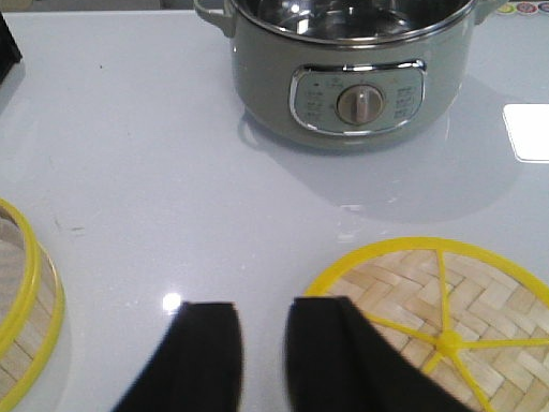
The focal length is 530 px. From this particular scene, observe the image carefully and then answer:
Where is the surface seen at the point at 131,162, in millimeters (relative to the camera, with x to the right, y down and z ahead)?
(-152, -46, 556)

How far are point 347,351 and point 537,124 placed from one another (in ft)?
1.832

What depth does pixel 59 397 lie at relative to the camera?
39.5cm

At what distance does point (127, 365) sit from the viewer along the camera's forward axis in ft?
1.348

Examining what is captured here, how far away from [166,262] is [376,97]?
0.775 feet

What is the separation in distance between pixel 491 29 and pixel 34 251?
603mm

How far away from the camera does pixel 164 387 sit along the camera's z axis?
8.2cm

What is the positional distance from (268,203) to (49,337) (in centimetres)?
22.4

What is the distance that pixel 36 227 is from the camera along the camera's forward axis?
0.501 meters

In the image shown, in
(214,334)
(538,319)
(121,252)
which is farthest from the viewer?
(121,252)

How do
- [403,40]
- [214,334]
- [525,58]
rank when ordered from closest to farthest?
[214,334] → [403,40] → [525,58]

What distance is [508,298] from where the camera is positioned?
0.409m

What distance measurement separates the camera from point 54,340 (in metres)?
0.418

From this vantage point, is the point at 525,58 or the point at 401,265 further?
the point at 525,58

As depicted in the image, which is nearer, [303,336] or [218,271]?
[303,336]

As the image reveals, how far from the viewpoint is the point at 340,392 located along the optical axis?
0.276 ft

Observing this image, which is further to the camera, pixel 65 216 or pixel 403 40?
pixel 65 216

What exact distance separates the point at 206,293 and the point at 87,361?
0.107 metres

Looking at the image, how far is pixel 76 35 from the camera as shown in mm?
718

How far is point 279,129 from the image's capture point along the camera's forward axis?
53.1 centimetres

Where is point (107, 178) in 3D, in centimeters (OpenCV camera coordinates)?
(-17.3, -2.8, 54.2)

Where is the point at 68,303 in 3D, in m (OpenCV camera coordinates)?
(-0.176, 0.083, 0.448)

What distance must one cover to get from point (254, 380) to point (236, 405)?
0.334 meters
